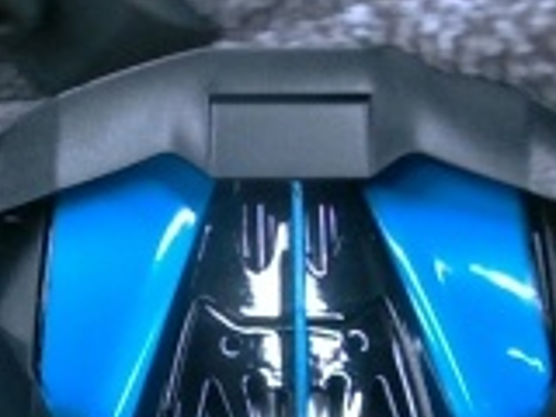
Input: What distance is the spot at pixel [168, 244] from the camera at? Answer in a sentence.
Output: Along the camera's viewing axis, the spot at pixel [168, 244] is 7.4 centimeters out.
Input: How far away does the spot at pixel [408, 95] sit from the point where this was shot? Answer in a sentence.
Output: The spot at pixel [408, 95] sits 7.6 centimeters from the camera.
Input: How far is the spot at pixel [185, 269] from the spot at pixel [408, 95]? Answer in a sentence.
Output: The estimated distance from the spot at pixel [408, 95] to the spot at pixel [185, 269] is 2.7 centimeters.
Input: 10 centimeters: is the spot at pixel [102, 262] farther than that from the camera? True or false?
Output: False.
Input: Distance of the spot at pixel [397, 394] relative to the spot at pixel [356, 383]? Answer in a sentence.
Output: distance from the spot at pixel [356, 383] to the spot at pixel [397, 394] is roughly 0.4 centimeters
Input: distance camera the spot at pixel [397, 394]
Answer in a sentence.
Output: The spot at pixel [397, 394] appears at a camera distance of 7.3 centimeters.
